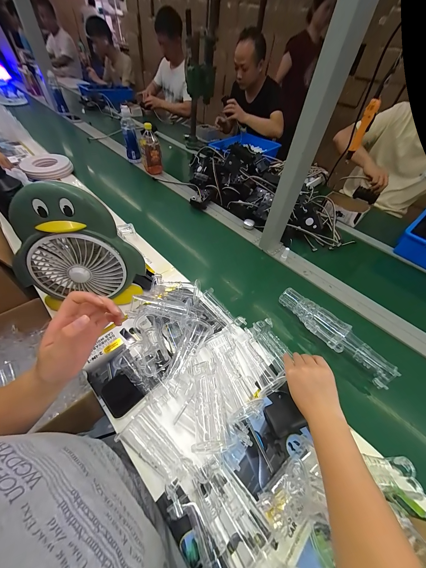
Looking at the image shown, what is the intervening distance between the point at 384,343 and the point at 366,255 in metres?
0.436

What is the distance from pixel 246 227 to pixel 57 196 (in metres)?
0.628

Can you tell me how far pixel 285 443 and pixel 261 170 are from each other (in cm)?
90.6

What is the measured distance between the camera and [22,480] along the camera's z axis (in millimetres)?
205

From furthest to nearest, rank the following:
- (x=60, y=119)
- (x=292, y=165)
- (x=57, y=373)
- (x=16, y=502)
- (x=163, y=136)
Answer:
(x=60, y=119)
(x=163, y=136)
(x=292, y=165)
(x=57, y=373)
(x=16, y=502)

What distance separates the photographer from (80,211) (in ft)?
1.291

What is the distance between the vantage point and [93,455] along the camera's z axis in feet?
0.917

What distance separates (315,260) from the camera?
34.52 inches

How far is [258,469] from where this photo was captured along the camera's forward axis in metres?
0.371

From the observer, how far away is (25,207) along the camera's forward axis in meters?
0.373

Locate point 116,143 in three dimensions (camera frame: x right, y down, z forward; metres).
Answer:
(-0.635, -0.931, 1.376)

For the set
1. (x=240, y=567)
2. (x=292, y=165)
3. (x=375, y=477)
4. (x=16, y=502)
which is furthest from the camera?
(x=292, y=165)

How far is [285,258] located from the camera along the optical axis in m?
0.729

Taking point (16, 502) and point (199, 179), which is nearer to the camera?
point (16, 502)

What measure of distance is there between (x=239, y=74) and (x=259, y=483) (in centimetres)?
174.0

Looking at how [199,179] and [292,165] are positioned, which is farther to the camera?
[199,179]

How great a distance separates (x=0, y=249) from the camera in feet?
2.516

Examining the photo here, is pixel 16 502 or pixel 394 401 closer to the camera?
pixel 16 502

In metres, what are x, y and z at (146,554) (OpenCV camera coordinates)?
(-0.070, 0.285, 0.220)

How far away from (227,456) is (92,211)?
50.7cm

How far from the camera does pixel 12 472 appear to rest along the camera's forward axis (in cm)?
20.8

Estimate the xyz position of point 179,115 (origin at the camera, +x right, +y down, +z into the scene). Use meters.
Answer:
(-0.294, -1.461, 1.807)

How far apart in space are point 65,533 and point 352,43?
2.644ft
